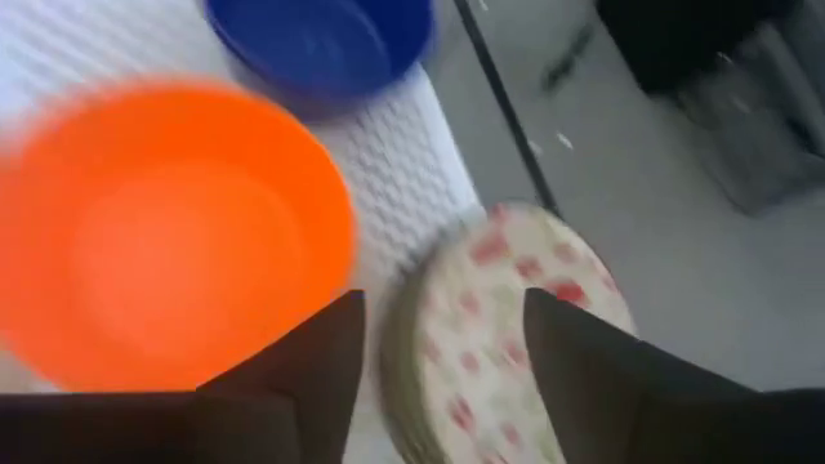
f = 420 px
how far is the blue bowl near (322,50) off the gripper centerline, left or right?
6.4 cm left
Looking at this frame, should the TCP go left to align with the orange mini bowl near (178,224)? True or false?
true
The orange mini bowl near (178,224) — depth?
19.7 cm
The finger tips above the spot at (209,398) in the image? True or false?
true
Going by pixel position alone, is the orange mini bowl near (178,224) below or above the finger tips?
above
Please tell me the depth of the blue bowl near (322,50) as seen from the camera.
25.7 cm
